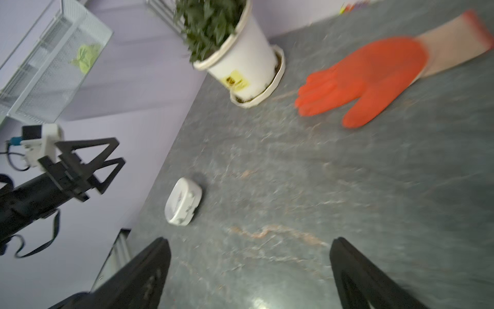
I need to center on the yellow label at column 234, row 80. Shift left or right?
left
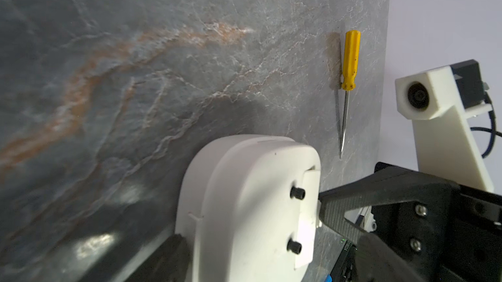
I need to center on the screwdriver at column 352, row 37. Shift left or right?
right
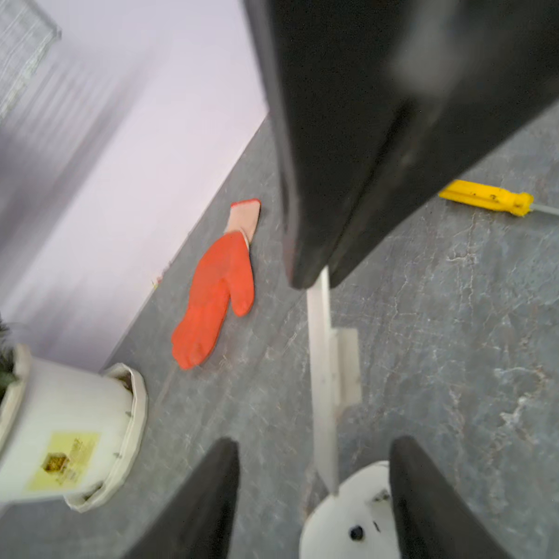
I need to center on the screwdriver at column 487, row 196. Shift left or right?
right
